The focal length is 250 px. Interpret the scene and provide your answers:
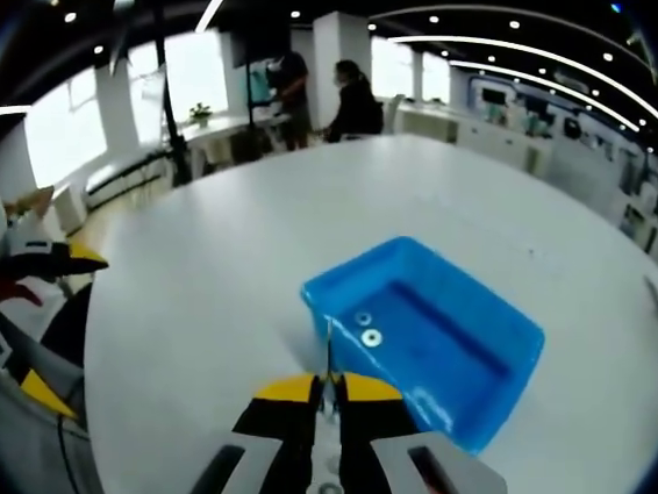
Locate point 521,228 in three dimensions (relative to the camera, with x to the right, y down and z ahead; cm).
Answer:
(34.9, -3.6, 34.7)

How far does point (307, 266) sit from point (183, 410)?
0.676ft

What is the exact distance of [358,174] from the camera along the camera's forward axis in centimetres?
52.8

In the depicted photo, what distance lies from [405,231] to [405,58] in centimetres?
542.2

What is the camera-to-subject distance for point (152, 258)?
0.312 m

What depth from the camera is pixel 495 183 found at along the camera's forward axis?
517 mm

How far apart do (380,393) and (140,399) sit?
0.218m

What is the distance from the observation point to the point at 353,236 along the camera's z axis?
1.101ft

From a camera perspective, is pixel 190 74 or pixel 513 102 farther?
pixel 513 102

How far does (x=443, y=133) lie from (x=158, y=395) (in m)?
3.543

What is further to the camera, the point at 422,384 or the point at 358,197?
the point at 358,197

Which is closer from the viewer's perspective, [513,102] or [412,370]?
[412,370]

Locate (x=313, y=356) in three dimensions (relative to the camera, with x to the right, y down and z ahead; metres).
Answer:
(-0.013, 0.092, 0.194)

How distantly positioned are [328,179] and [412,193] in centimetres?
17.7

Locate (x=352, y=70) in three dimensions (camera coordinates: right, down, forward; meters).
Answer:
(0.171, -1.257, 1.418)

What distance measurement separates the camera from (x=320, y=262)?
0.964ft

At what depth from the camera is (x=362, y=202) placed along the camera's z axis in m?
0.418

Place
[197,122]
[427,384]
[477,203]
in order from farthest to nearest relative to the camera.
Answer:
1. [197,122]
2. [477,203]
3. [427,384]

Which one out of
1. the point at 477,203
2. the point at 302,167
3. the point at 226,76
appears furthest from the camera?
the point at 226,76

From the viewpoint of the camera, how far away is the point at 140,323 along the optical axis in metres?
0.213

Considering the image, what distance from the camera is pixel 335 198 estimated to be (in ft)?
1.426

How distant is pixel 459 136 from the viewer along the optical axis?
207.8cm

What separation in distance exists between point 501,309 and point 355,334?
12.9 cm
